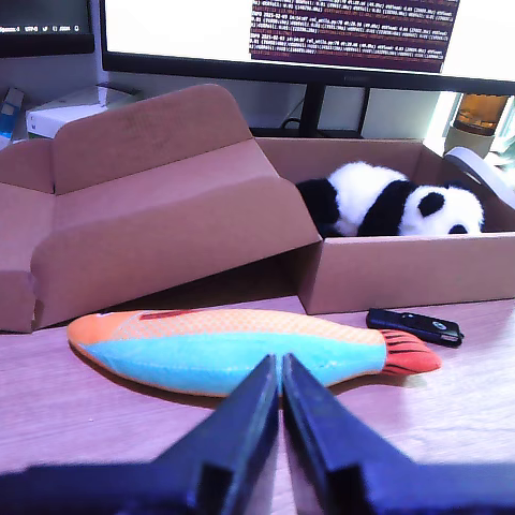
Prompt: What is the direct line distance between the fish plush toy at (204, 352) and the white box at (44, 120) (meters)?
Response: about 0.347 m

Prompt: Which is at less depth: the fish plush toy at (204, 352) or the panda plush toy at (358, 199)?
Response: the fish plush toy

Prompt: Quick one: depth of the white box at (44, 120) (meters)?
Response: about 0.486 m

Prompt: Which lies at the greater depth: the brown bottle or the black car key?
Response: the brown bottle

